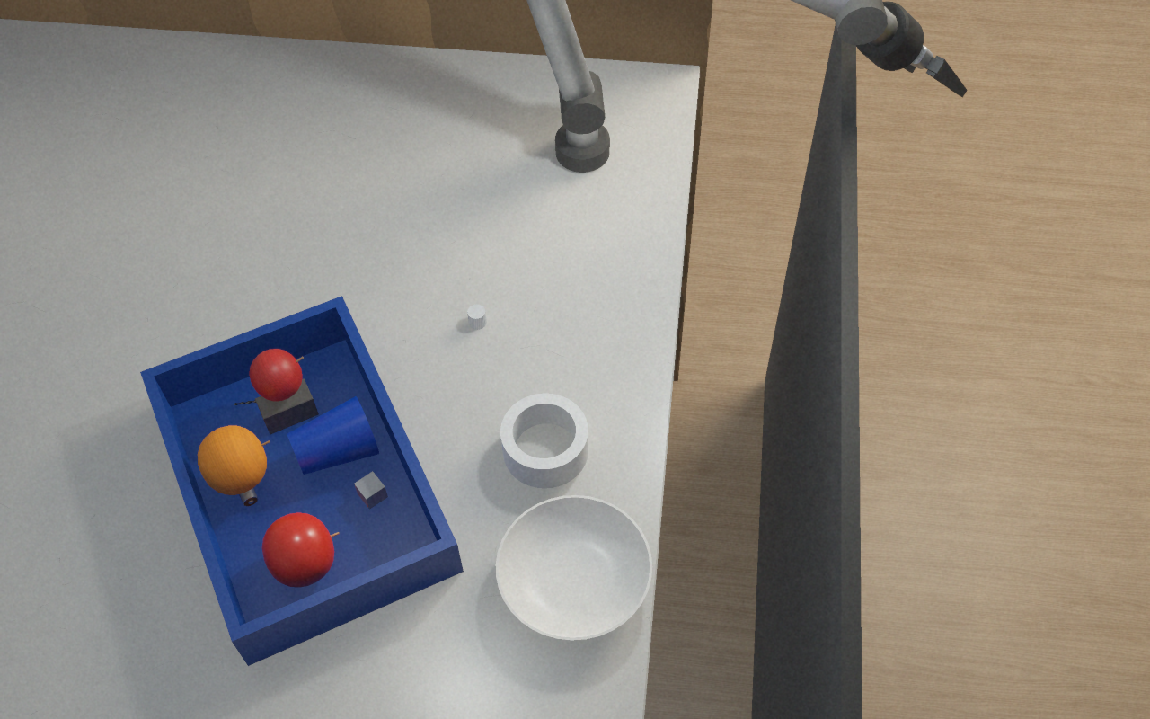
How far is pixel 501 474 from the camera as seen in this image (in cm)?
154.3

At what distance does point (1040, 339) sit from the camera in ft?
8.865

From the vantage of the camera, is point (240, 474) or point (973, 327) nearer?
point (240, 474)

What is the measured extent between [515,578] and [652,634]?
3.172 feet

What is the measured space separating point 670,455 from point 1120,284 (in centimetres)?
108.3

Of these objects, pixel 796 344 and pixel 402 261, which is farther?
pixel 796 344

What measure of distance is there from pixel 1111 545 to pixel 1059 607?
0.177 metres

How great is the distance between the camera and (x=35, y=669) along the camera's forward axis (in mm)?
1418

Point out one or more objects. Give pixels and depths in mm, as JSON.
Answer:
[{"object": "block", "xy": [371, 490], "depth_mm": 1501}]

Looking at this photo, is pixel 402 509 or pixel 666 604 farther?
pixel 666 604

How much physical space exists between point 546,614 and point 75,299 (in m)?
0.782

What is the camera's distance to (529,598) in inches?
56.84

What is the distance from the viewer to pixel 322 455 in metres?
1.497

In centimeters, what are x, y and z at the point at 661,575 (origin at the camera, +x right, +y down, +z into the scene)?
(16.5, 41.1, 242.1)

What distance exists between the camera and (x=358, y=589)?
1.390 meters

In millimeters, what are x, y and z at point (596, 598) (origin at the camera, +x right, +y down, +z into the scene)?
(24, 272, 1448)

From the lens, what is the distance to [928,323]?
272.9 centimetres

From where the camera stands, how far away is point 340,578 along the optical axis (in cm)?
146.8
